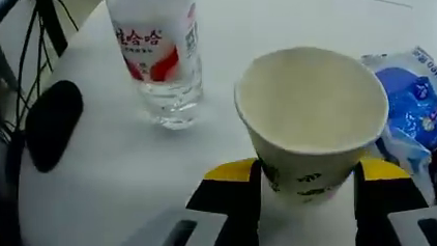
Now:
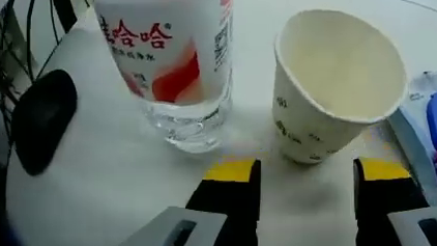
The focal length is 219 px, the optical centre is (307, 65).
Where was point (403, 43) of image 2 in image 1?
[351, 34]
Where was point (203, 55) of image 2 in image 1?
[180, 48]
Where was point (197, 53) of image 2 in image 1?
[176, 47]
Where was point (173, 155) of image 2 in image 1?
[162, 133]
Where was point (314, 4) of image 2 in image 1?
[270, 9]
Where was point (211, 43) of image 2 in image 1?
[184, 40]
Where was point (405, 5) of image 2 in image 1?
[358, 1]
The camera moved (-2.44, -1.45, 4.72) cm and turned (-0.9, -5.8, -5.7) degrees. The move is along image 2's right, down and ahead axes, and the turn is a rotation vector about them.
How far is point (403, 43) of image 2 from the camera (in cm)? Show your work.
Same point in image 1: (351, 34)
Lens distortion: too large to triangulate
Estimated depth ≈ 28.2 cm
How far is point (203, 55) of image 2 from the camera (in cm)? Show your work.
Same point in image 1: (180, 48)
Lens distortion: too large to triangulate
Estimated depth ≈ 6.9 cm
